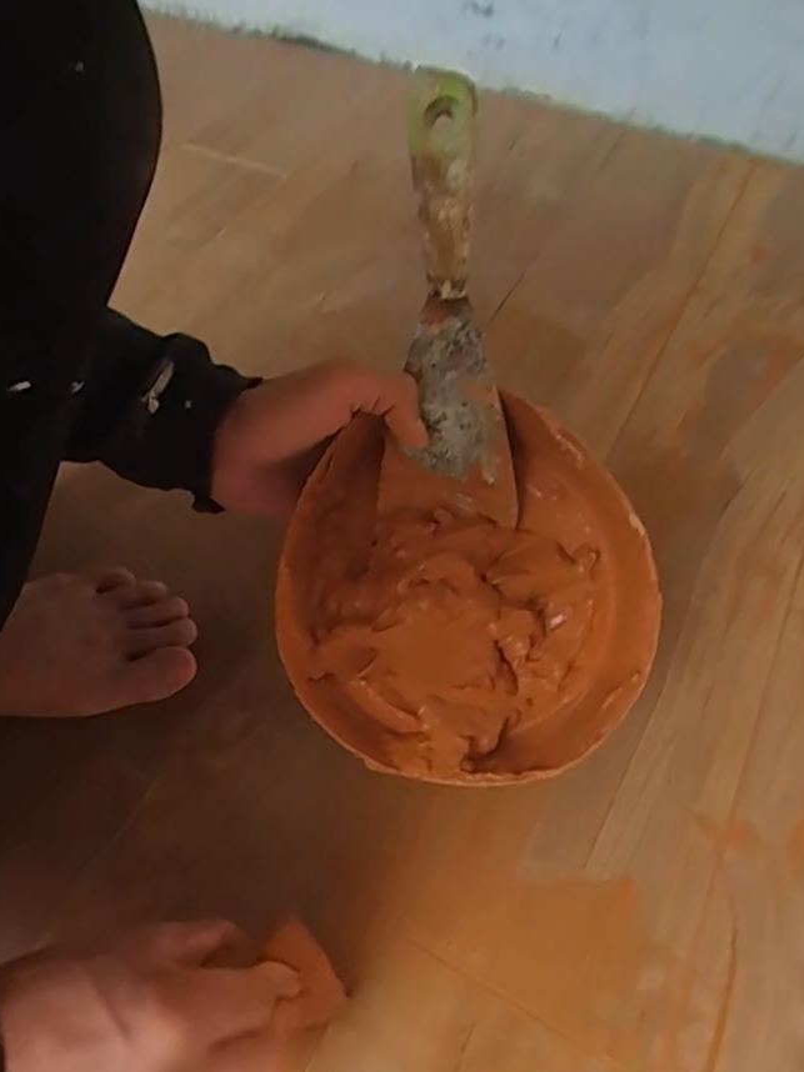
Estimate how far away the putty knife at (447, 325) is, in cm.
35.2
